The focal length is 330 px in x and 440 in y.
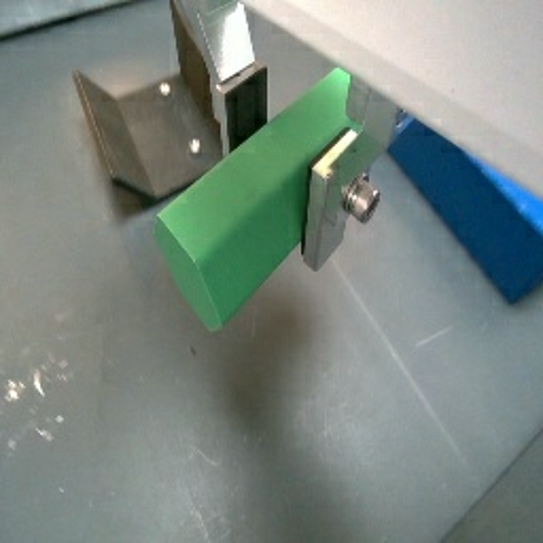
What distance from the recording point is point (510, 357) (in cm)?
22.1

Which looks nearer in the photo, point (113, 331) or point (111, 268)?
point (113, 331)

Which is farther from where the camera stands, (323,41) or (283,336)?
(283,336)

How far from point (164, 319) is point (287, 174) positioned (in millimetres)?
138

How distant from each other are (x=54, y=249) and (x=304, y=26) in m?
0.250

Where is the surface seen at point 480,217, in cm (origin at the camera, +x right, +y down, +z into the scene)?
(15.7, -3.0, 24.0)

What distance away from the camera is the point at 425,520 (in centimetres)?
17.9

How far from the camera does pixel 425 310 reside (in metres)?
0.236

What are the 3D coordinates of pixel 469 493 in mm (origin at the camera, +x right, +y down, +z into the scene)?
(115, 94, 185)

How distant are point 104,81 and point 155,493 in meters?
0.318

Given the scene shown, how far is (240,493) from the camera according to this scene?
0.184 meters

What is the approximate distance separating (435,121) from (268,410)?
0.545ft

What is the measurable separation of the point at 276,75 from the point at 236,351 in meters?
0.247

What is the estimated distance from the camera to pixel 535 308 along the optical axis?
23.7cm

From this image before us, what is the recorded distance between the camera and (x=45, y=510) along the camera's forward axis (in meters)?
0.179

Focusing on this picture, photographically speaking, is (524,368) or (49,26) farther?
(49,26)

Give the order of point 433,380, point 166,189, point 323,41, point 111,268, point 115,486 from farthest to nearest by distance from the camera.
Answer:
point 166,189
point 111,268
point 433,380
point 115,486
point 323,41

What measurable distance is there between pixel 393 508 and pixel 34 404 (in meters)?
0.218

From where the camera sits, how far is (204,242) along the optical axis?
11.6 centimetres

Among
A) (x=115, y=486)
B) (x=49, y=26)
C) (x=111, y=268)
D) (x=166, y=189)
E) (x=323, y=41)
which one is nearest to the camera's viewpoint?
(x=323, y=41)

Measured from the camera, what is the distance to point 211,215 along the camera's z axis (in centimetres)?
12.1

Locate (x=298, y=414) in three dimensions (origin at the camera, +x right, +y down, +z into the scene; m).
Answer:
(0.020, 0.066, 0.203)

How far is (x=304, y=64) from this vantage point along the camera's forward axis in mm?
371
